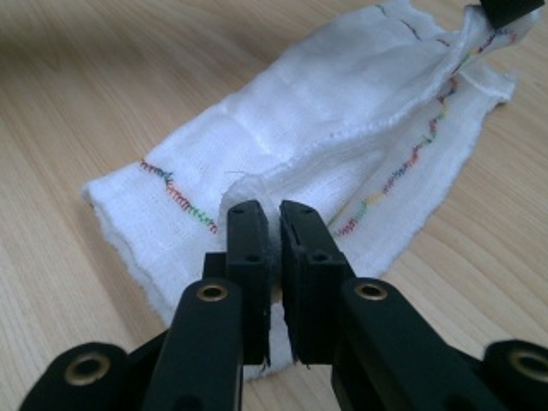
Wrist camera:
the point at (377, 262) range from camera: 7 inches
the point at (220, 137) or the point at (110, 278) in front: the point at (110, 278)
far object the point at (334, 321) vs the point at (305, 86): the point at (305, 86)
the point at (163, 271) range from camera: 6 inches
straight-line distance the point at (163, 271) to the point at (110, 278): 1 inch
